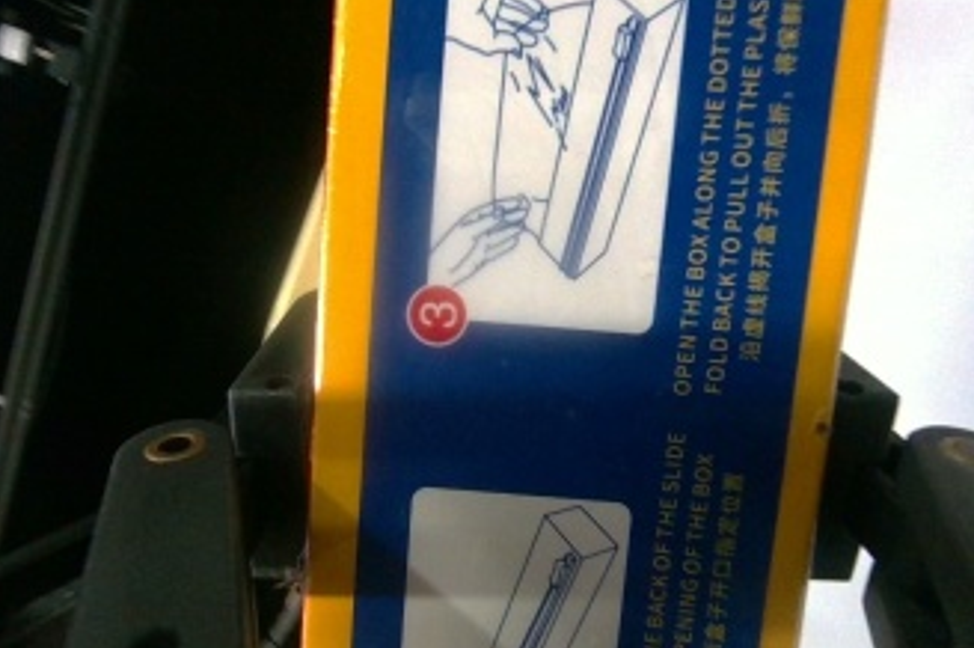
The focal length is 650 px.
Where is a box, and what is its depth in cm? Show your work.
Pixel: (604, 96)
Edge pixels: (324, 286), (840, 313)
Apparent size = sqrt((840 - 324)^2 + (313 - 286)^2) = 517 px
Physical size ≈ 5.6 cm
Distance = focal length * physical size / apparent size = 650 * 5.6 / 517 = 7.0 cm
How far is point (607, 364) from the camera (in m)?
0.070
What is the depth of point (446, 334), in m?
0.071
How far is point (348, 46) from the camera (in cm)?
6.8
